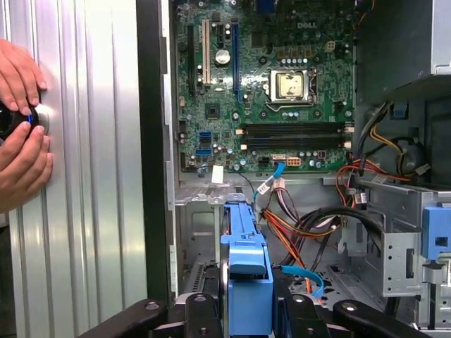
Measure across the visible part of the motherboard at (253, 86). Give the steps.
Real size ≈ 24.5 cm
Edge pixels: (177, 86), (352, 86)
Size in the image = 352 − 177 = 175 px
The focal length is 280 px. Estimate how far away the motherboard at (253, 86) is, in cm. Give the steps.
Depth = focal length × real size / size in the image = 280 × 24.5 / 175 = 39.2 cm
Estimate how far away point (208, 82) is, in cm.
38.3
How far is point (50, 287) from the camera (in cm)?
43.6
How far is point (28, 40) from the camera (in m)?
0.411
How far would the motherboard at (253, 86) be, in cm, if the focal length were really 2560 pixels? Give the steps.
Depth = focal length × real size / size in the image = 2560 × 24.5 / 175 = 358.4 cm
